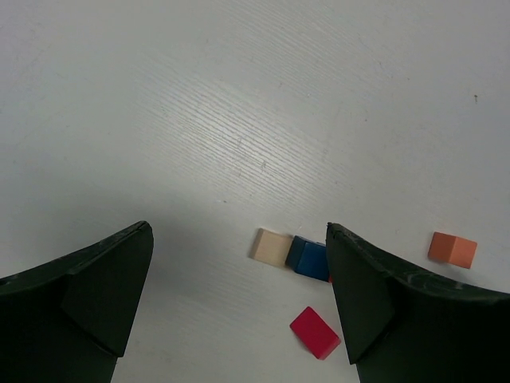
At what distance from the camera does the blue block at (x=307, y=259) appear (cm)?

around 27.5 cm

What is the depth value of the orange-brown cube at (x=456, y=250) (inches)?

around 12.8 in

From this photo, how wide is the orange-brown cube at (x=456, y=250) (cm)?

around 2.8 cm

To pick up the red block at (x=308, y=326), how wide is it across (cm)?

around 2.9 cm

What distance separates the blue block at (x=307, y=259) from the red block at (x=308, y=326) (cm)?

around 8.8 cm

